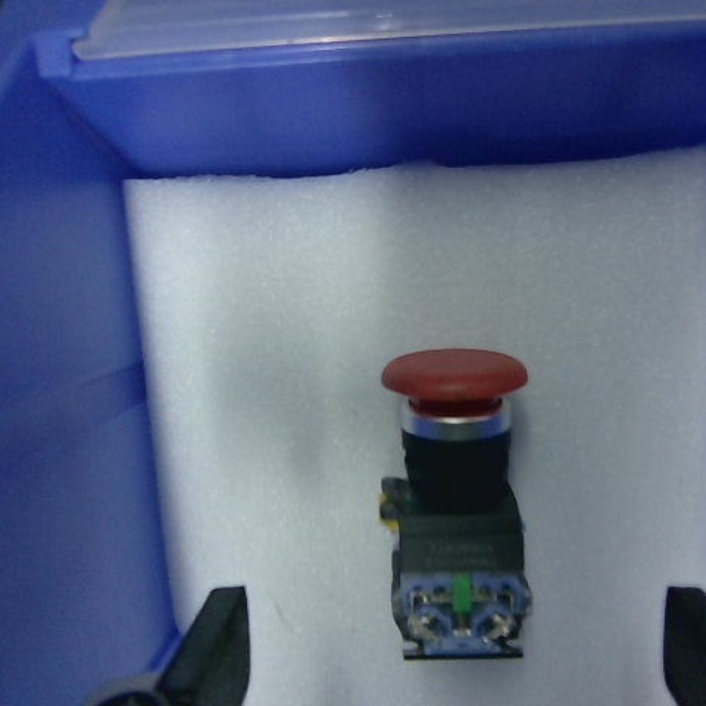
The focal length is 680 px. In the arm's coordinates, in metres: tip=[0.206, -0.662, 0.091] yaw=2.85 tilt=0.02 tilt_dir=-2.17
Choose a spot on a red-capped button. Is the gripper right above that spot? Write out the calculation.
Red-capped button: at (455, 493)
Going straight down, the gripper lands at: (458, 571)
Offset right in the picture ≈ -0.001 m
Offset up in the picture ≈ 0.020 m
Picture right, in the arm's axes = (cos(yaw), sin(yaw)) = (cos(2.85), sin(2.85)) = (-0.958, 0.287)
Picture up, in the arm's axes = (-sin(yaw), cos(yaw)) = (-0.287, -0.958)
Move = offset right * picture right + offset up * picture up = -0.001 * (-0.958, 0.287) + 0.020 * (-0.287, -0.958) = (-0.005, -0.019) m
Goal = tip + move = (0.206, -0.662) + (-0.005, -0.019) = (0.201, -0.681) m
Length of the move = sqrt((-0.005)^2 + (-0.019)^2) = 0.01965 m
Lined up (within 0.02 m)? 0.01965 < 0.02, so yes
